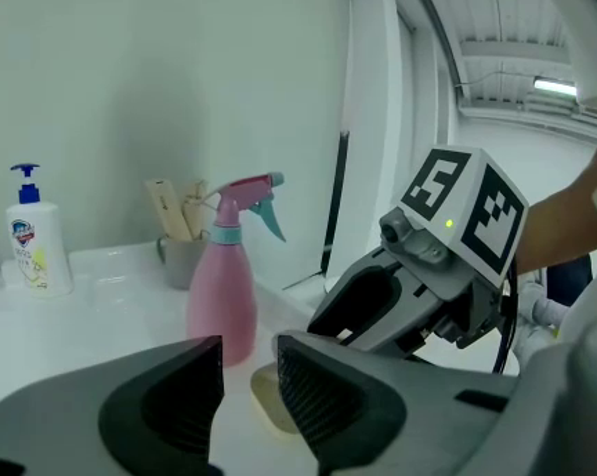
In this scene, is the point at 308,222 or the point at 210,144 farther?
the point at 308,222

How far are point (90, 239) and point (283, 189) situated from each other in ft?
2.17

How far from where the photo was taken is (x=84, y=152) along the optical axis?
29.9cm

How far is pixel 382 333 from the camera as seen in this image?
5.39 inches

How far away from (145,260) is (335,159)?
926 millimetres

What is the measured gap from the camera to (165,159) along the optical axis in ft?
1.48

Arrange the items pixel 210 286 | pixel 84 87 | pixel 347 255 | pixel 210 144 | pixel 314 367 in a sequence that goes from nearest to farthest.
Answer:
pixel 314 367 < pixel 210 286 < pixel 84 87 < pixel 210 144 < pixel 347 255

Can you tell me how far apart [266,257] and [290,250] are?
0.14 metres

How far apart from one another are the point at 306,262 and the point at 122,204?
83.1 centimetres

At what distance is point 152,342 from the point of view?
204 mm

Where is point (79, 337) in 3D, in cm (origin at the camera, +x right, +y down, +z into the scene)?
(-26.9, 13.3, 16.0)

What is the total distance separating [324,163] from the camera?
3.102 feet

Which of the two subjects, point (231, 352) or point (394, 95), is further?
point (394, 95)

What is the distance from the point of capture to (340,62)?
0.86m

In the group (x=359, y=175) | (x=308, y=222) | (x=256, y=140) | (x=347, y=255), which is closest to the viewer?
(x=256, y=140)

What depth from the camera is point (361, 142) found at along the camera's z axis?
3.468 feet

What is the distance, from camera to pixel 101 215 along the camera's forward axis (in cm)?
36.5

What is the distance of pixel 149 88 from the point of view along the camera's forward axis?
36.4 cm

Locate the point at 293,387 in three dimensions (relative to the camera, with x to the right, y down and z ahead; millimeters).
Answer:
(0, 70, 87)

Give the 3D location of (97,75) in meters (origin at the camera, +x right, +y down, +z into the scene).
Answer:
(-0.435, -0.386, 0.260)

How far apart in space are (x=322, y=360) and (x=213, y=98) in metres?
0.66

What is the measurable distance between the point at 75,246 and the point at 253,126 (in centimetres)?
63.1

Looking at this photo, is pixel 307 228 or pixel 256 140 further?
pixel 307 228
